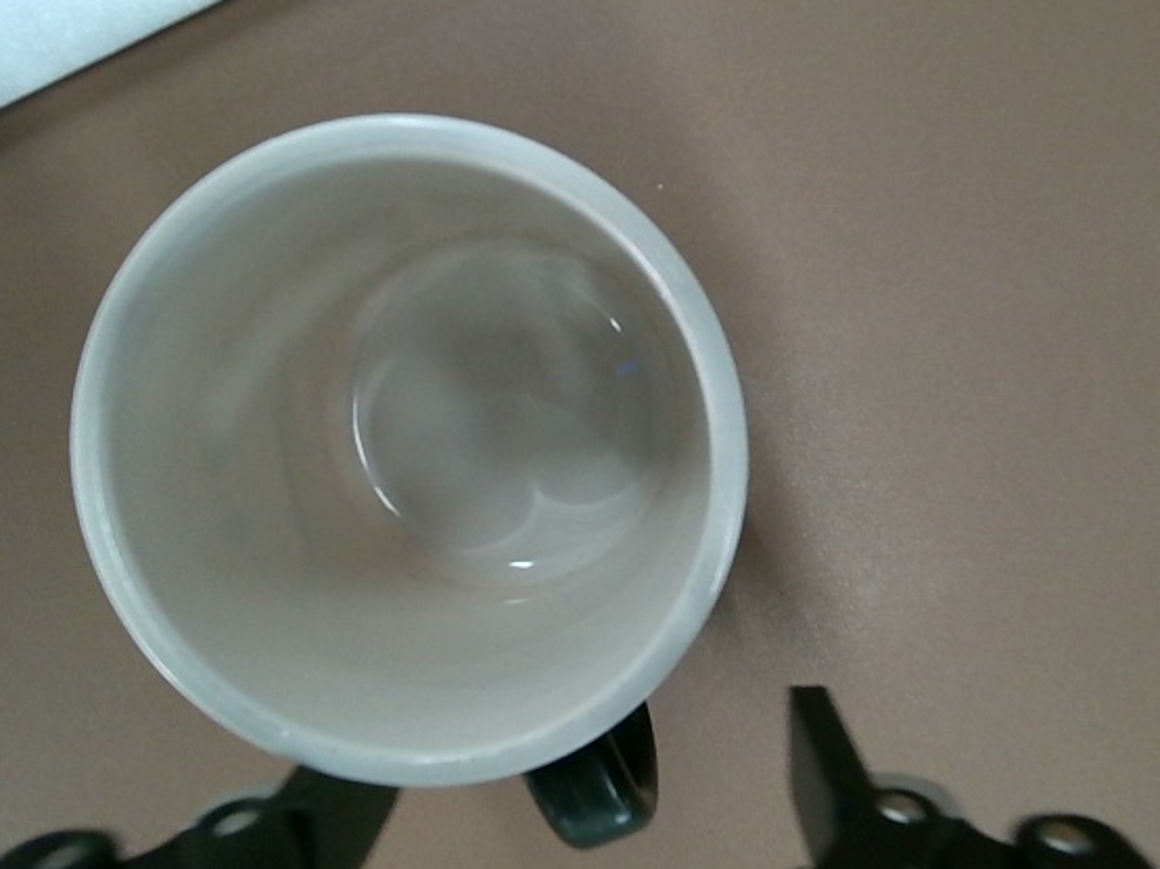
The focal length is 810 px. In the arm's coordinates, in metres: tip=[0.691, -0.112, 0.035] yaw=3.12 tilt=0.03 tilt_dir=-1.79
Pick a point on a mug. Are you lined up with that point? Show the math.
Mug: pixel (414, 433)
Where the gripper would land: (593, 711)
Error right in the picture ≈ -0.044 m
Error up in the picture ≈ 0.053 m
Picture right, in the arm's axes = (cos(yaw), sin(yaw)) = (cos(3.12), sin(3.12)) = (-1.000, 0.022)
Picture up, in the arm's axes = (-sin(yaw), cos(yaw)) = (-0.022, -1.000)
Move = error right × picture right + error up × picture up = -0.044 × (-1.000, 0.022) + 0.053 × (-0.022, -1.000) = (0.043, -0.054) m
Goal = tip + move = (0.691, -0.112) + (0.043, -0.054) = (0.734, -0.166) m
Distance to move = √(0.043² + (-0.054)²) = 0.069 m
Lined up (within 0.02 m)? 0.069 ≥ 0.02, so no
